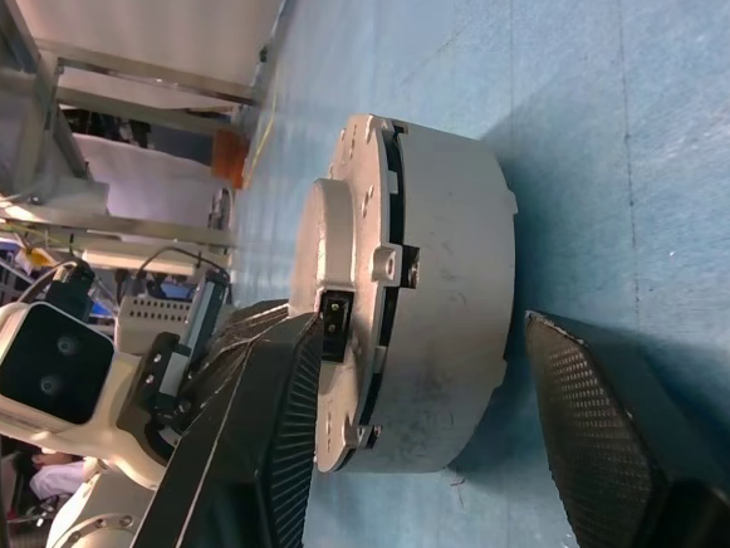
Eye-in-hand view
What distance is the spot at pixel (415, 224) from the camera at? About 10.4 cm
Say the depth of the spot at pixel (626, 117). About 9.6 cm
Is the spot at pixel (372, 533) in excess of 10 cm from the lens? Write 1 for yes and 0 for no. 1
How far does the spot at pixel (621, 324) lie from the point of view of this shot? About 9.0 cm
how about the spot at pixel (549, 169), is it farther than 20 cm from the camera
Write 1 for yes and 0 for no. 0
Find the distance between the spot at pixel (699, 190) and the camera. About 8.0 cm
